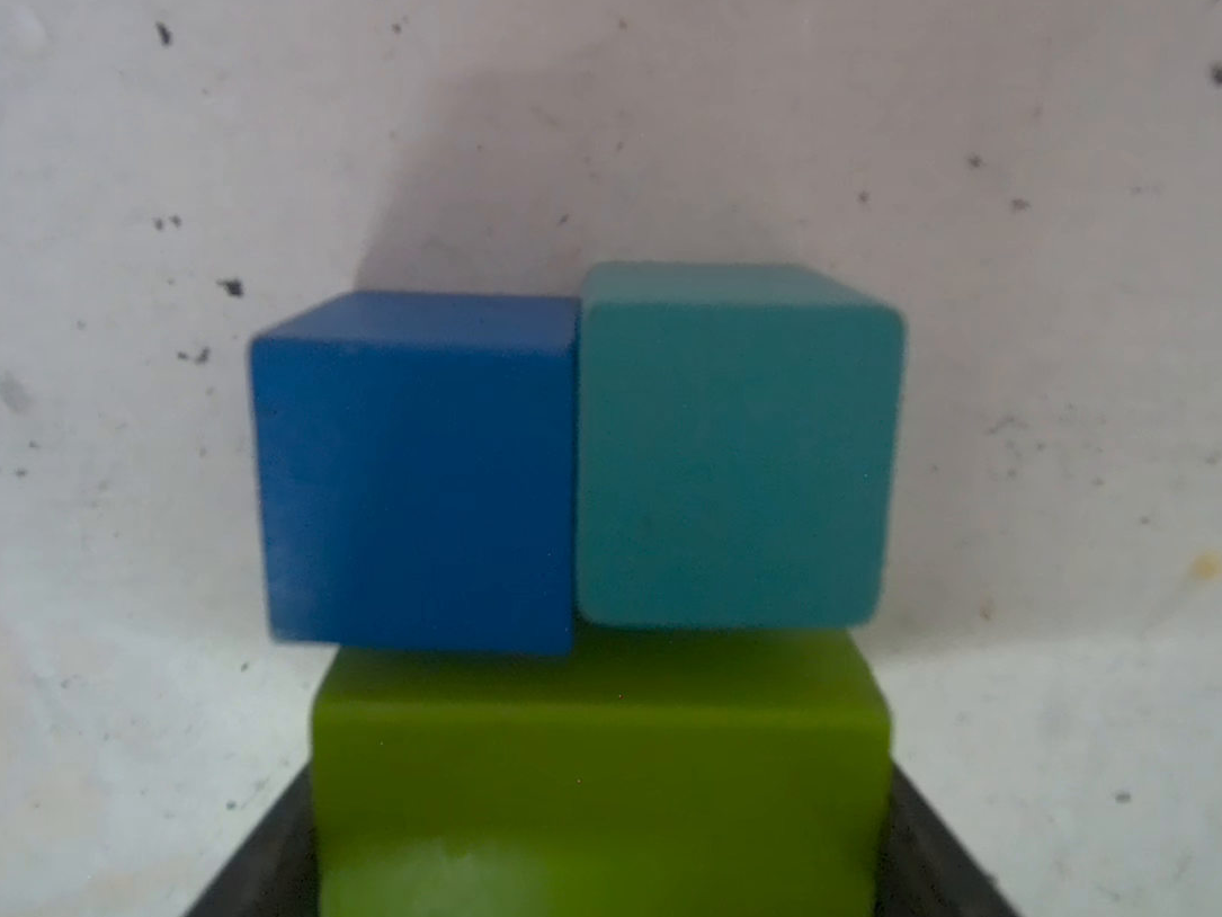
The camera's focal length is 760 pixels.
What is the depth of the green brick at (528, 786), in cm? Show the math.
Real size ~ 5.6 cm
Endpoints: (312, 785), (887, 789)
Apparent size = sqrt((887 - 312)**2 + (789 - 785)**2) = 575 px
Depth = focal length * real size / apparent size = 760 * 5.6 / 575 = 7.4 cm
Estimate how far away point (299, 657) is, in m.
0.109
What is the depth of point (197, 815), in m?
0.115
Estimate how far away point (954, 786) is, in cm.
11.4
